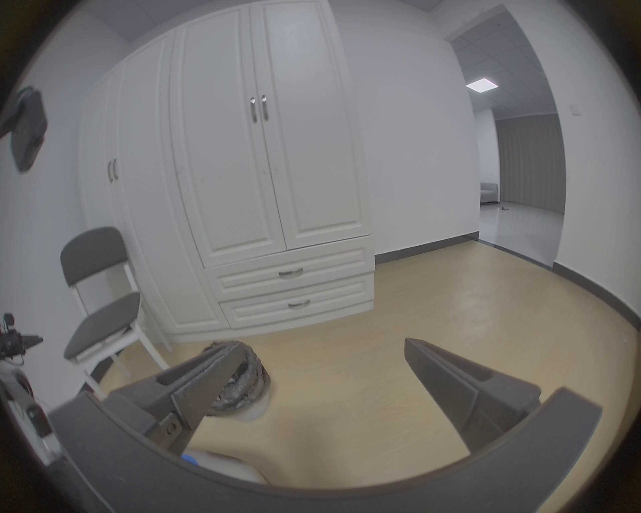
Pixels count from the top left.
Operator: Figure out whether the point at 235,189 or the point at 345,207 is nearer the camera.
Robot: point at 235,189
Operator: Figure out whether the point at 420,230 or the point at 251,286 is nearer the camera.
Robot: point at 251,286
Operator: Figure out whether the point at 404,114 or the point at 217,161 is nearer the camera.
Robot: point at 217,161
Operator: I need to know: is the point at 411,226 over 200 cm from the camera? Reply YES or NO.
Robot: NO
Operator: Measure how far the point at 411,226 and the point at 235,189 are from each other. (Unit: centimetres) Round it. Number only.
Robot: 139
